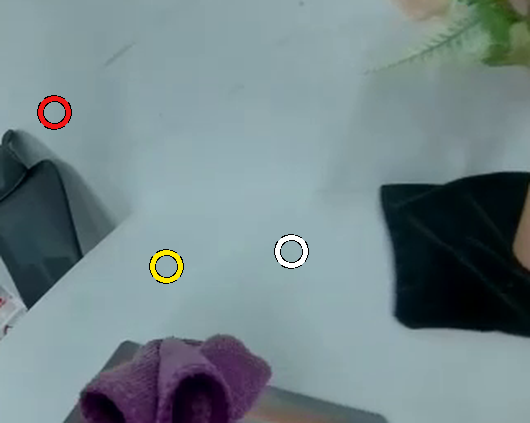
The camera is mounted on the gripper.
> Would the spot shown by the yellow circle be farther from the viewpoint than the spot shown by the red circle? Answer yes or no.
no
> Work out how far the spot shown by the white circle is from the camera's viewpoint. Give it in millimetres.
288 mm
